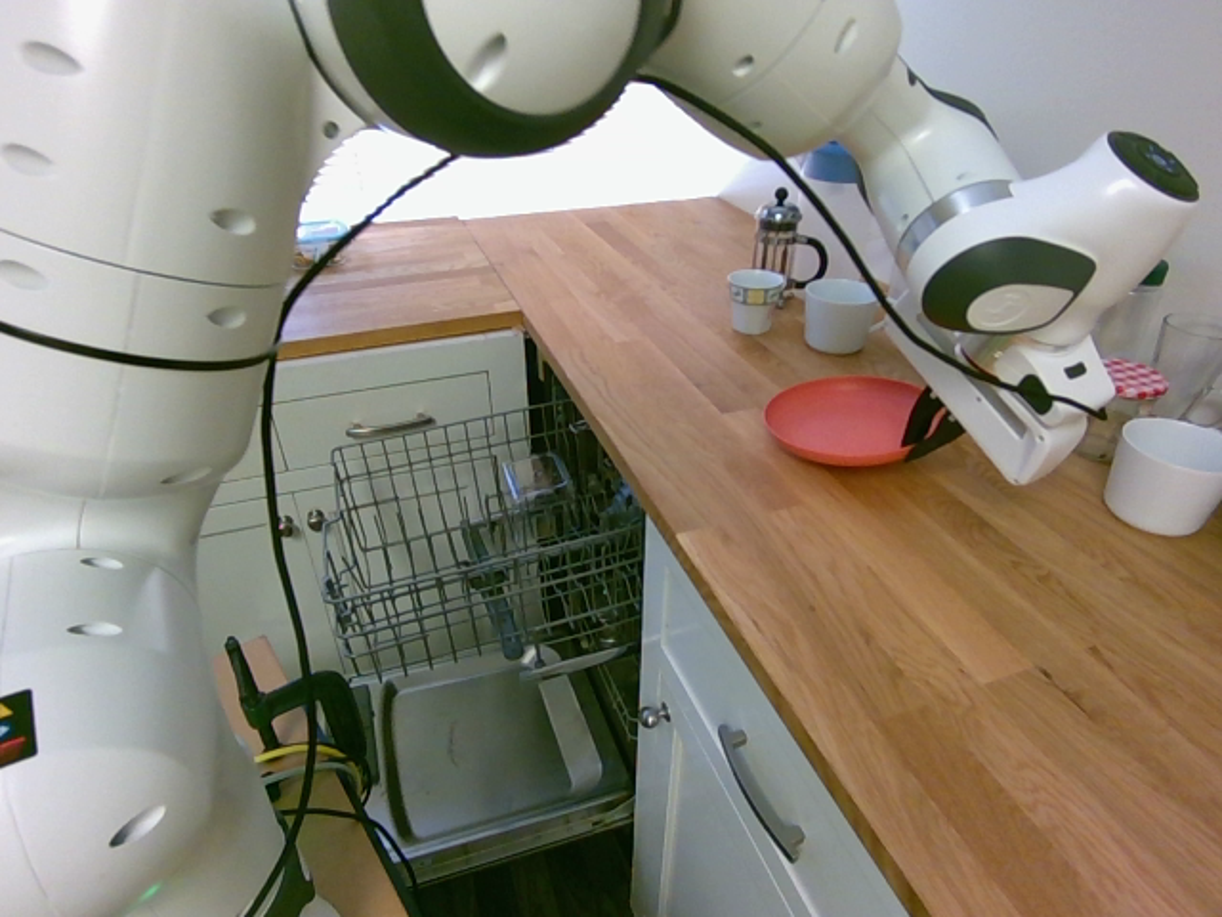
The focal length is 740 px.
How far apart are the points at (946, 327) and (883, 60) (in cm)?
22.5
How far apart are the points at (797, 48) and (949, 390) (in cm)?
42.3
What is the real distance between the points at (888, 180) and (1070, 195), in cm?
11.8
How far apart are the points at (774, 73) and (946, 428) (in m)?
0.455
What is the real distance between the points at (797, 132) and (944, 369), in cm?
37.7
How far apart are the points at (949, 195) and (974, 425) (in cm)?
23.3
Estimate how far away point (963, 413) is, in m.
0.657
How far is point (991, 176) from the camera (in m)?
0.492
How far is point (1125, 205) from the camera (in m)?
0.462
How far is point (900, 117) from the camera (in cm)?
50.6
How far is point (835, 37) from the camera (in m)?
0.324
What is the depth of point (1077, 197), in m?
0.467
